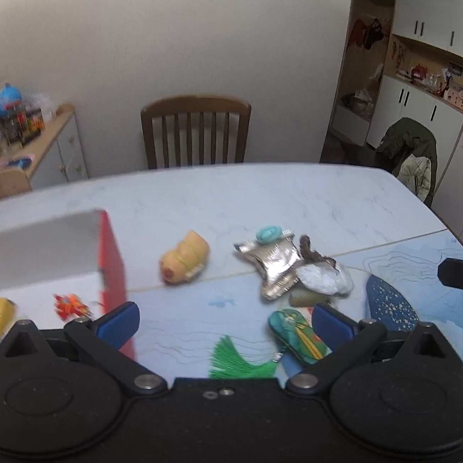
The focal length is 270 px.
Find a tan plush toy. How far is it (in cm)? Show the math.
Position in the image: (185, 262)
Opposite edges: (163, 281), (206, 241)
Apparent size = √((206 - 163)² + (281 - 241)²) = 59 px
Real size ≈ 8.0 cm
Distance = focal length · real size / apparent size = 270 · 8.0 / 59 = 36.6 cm
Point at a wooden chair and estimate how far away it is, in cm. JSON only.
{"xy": [196, 104], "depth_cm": 100.0}
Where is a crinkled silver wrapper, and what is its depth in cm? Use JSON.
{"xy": [274, 262], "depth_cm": 36.2}
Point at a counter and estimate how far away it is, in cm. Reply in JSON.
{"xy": [304, 199], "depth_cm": 53.1}
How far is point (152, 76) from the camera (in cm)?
91.5
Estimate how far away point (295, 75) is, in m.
1.049
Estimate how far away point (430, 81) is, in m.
1.560
